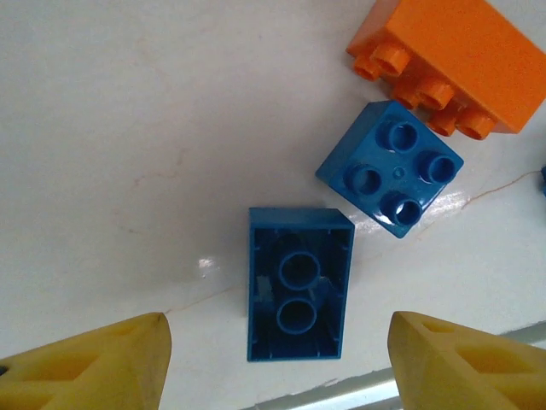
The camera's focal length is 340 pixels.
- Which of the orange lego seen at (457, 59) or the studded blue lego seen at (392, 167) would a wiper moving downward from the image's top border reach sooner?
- the orange lego
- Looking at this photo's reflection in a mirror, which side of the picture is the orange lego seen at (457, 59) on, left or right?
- left
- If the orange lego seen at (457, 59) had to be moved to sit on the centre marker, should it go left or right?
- left
